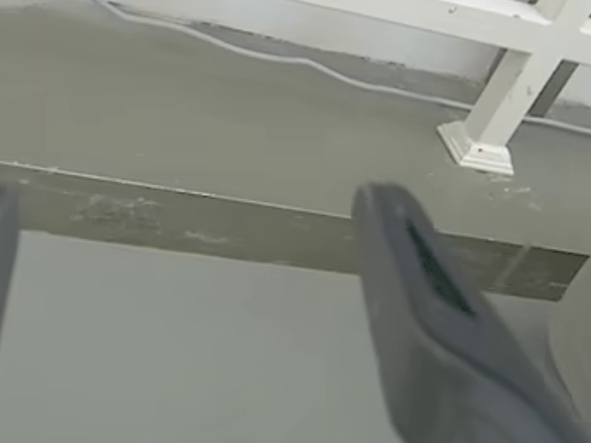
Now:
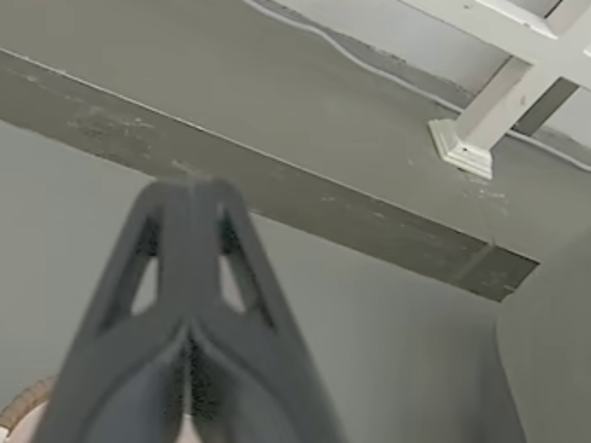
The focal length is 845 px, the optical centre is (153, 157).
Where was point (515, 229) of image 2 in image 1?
[551, 222]
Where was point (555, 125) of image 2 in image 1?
[567, 97]
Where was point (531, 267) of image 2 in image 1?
[579, 261]
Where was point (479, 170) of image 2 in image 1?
[499, 168]
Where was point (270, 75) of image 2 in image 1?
[266, 117]
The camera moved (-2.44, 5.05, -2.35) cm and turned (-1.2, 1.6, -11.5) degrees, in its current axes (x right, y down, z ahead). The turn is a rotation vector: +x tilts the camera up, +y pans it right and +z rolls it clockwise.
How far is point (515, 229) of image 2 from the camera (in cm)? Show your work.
Match in image 1: (551, 222)
Lens distortion: small
Without the rotation = (551, 222) rotated by (1.2, -1.6, 11.5) degrees = (503, 278)
Shift in y = 278 - 229 = 49 px
Pixels from centre = 278 - 157 = 121 px
Depth = (focal length * move down - pixels from centre * move ahead) / shift = (845 * 5.05 - 121 * (-2.35)) / 49 = (4267.25 - (-284.35)) / 49 = 4551.6 / 49 = 92.9 cm
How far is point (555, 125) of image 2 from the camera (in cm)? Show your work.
Match in image 1: (567, 97)
Lens distortion: small
Without the rotation = (567, 97) rotated by (1.2, -1.6, 11.5) degrees = (544, 161)
Shift in y = 161 - 125 = 36 px
Pixels from centre = 161 - 157 = 4 px
Depth = (focal length * move down - pixels from centre * move ahead) / shift = (845 * 5.05 - 4 * (-2.35)) / 36 = (4267.25 - (-9.4)) / 36 = 4276.65 / 36 = 118.8 cm
